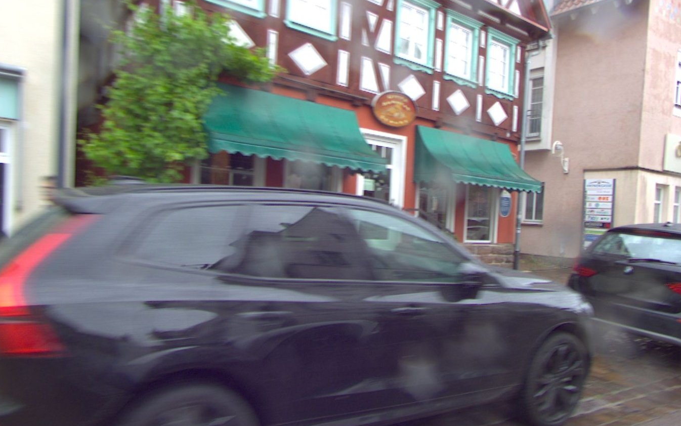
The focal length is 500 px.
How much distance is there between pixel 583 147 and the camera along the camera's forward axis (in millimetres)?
15012

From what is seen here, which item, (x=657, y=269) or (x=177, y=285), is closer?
(x=177, y=285)

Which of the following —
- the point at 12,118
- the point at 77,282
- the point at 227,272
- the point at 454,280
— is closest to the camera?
the point at 77,282

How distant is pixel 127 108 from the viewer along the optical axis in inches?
263

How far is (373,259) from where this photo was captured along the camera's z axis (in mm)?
2885

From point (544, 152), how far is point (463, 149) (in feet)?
20.0

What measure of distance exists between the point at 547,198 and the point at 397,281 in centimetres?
1413

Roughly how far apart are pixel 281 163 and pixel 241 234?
19.3 ft

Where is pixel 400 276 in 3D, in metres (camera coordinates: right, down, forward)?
(0.37, 0.38, 3.07)

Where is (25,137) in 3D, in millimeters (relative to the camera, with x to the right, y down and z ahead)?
(-4321, -993, 6699)

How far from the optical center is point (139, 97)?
6836mm

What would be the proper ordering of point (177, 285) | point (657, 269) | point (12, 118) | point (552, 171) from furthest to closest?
point (552, 171), point (12, 118), point (657, 269), point (177, 285)

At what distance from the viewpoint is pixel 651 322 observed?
548cm

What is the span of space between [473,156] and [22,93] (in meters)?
8.53

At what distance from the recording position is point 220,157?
893 cm

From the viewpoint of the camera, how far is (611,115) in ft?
47.2

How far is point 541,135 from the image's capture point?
1575cm

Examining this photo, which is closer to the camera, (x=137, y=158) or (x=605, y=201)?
(x=137, y=158)

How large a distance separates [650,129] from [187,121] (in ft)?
43.6

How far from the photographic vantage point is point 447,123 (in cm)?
1115

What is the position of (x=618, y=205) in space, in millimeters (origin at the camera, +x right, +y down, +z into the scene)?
(7716, -197, 14184)

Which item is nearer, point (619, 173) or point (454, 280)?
point (454, 280)

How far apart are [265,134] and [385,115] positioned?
119 inches
